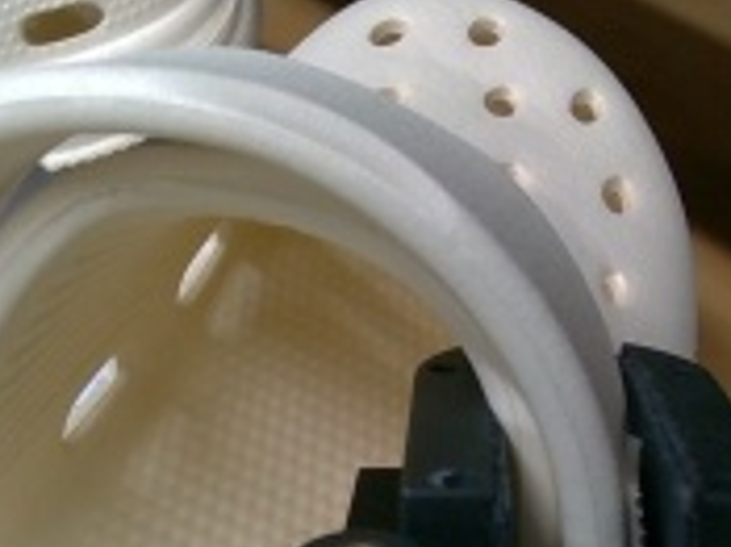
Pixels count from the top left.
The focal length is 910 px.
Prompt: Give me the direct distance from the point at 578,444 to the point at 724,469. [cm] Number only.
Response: 1.3

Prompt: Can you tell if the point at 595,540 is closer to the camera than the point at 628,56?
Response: yes

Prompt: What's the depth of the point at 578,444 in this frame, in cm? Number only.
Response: 8.1

